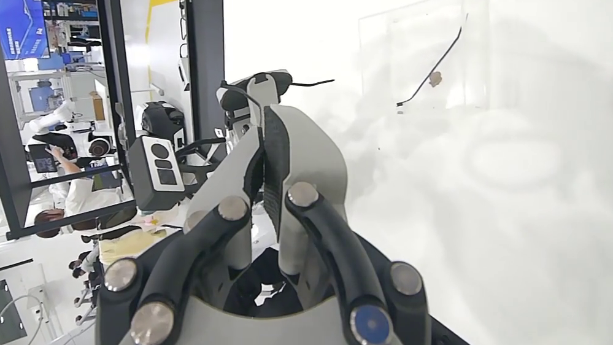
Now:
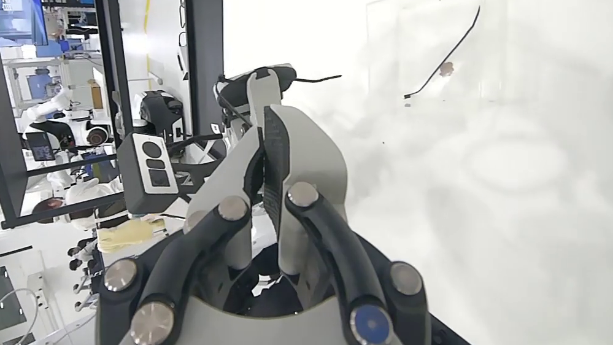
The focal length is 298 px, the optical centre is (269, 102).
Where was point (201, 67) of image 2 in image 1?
[202, 78]
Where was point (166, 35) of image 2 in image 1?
[167, 47]
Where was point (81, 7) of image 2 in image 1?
[83, 20]
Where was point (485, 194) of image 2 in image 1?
[475, 195]
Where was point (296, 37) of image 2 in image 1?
[294, 48]
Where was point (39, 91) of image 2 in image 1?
[41, 104]
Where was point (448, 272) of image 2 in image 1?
[444, 272]
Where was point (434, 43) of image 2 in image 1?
[423, 52]
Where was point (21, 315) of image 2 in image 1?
[22, 329]
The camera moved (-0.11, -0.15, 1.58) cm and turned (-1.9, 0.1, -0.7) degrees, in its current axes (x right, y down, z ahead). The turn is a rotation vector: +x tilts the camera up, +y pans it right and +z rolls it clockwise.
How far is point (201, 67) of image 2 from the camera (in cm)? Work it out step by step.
Same point in image 1: (202, 78)
Lens distortion: small
Without the rotation = (202, 78) rotated by (1.9, -0.1, 0.7) degrees = (202, 67)
Shift in x = 202 - 201 = 1 px, too small to triangulate
Depth ≈ 123.1 cm
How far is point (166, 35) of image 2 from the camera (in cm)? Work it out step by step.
Same point in image 1: (167, 47)
Lens distortion: small
Without the rotation = (167, 47) rotated by (1.9, -0.1, 0.7) degrees = (166, 35)
Shift in x = 166 - 166 = 0 px, too small to triangulate
Depth ≈ 293.8 cm
